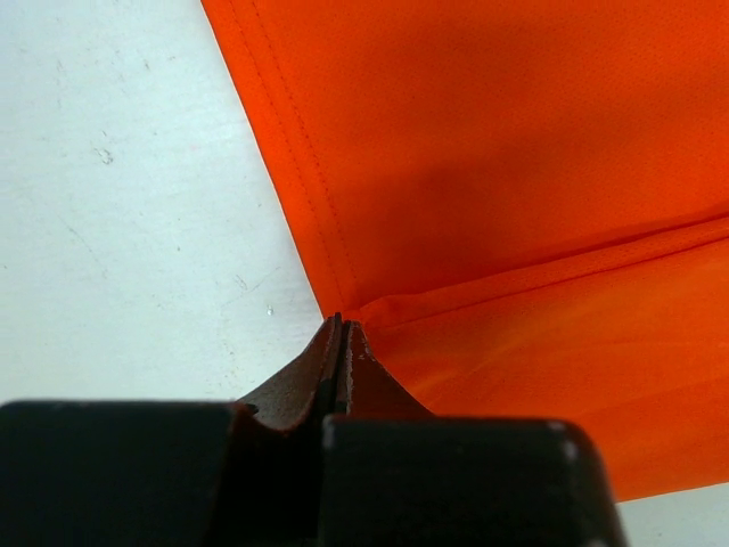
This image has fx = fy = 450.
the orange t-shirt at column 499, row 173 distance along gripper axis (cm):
4.1
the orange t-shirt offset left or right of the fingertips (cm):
right 5.1
